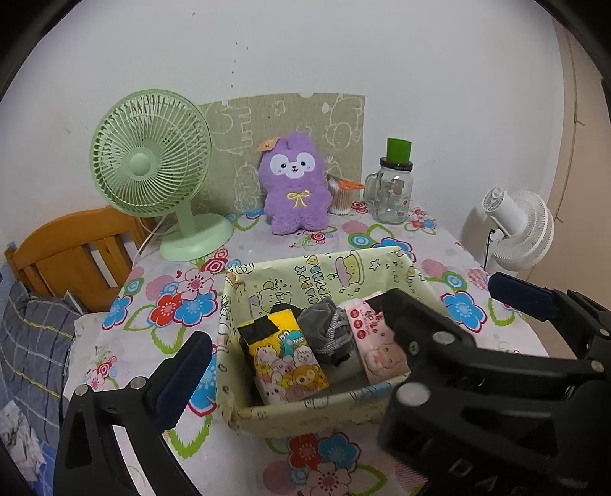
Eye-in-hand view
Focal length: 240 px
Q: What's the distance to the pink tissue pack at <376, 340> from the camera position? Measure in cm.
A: 20.1 centimetres
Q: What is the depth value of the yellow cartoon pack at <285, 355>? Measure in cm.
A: 17.0 centimetres
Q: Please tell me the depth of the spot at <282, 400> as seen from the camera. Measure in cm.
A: 14.6 centimetres
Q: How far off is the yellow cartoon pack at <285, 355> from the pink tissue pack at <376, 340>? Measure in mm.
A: 86 millimetres
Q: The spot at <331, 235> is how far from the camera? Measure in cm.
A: 46.2 centimetres
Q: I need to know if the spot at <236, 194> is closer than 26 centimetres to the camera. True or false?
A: false
